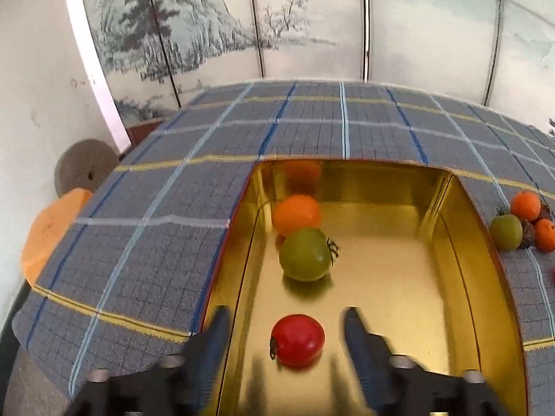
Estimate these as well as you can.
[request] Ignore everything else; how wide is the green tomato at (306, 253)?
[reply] About 0.035 metres
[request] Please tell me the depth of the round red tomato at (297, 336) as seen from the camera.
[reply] About 0.133 metres
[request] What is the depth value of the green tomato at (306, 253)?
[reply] About 0.164 metres
